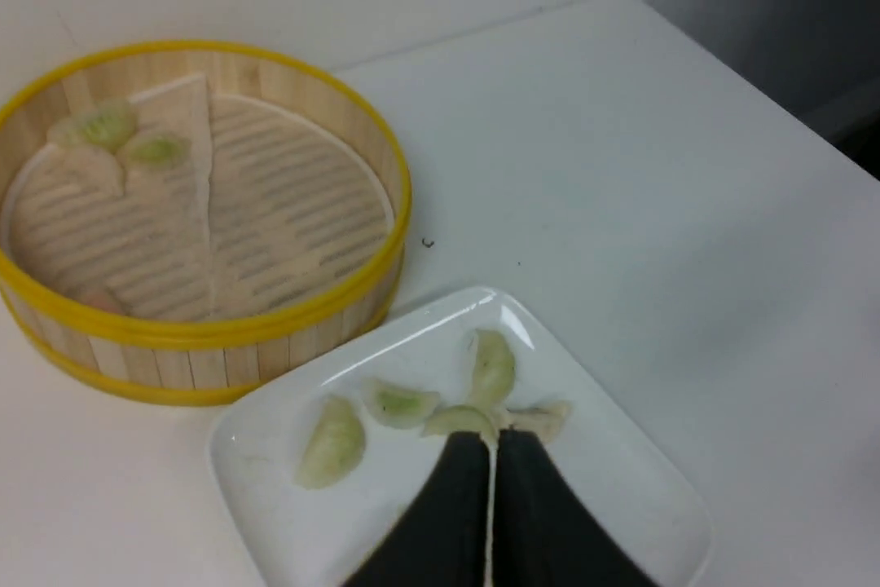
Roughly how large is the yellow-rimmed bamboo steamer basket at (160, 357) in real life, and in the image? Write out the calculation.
Real size ~ 26.4 cm
Edge pixels: (7, 306), (378, 113)
Size in pixels = sqrt((378 - 7)**2 + (306 - 113)**2) = 418 px
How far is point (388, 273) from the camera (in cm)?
46.9
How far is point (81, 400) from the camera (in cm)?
42.9
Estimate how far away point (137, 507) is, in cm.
39.8
